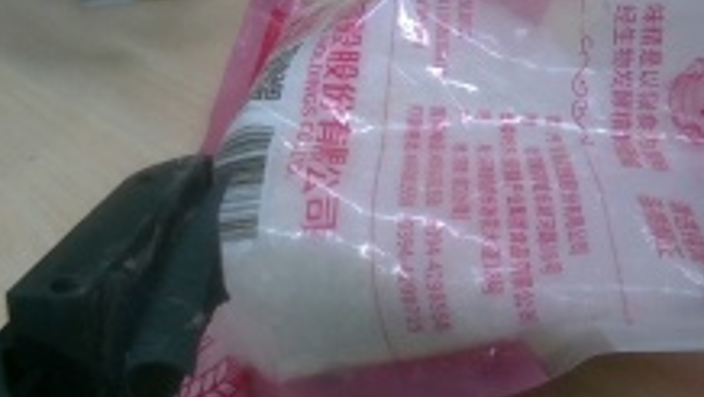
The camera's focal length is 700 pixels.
The point at x=653, y=263 has a depth from the camera of 116 millimeters.
The point at x=217, y=392 has a depth from the camera of 159 millimeters.
The distance from the point at x=217, y=392 to the point at x=276, y=156 is 54 millimeters.
Along the camera's viewing axis, the point at x=163, y=311 is 80 millimeters out.
The distance from the camera to the point at x=114, y=98 minus the distance to the point at x=276, y=156 comes out to 97 millimeters.
Of the point at x=217, y=372 and the point at x=11, y=104, the camera is closer to the point at x=217, y=372.
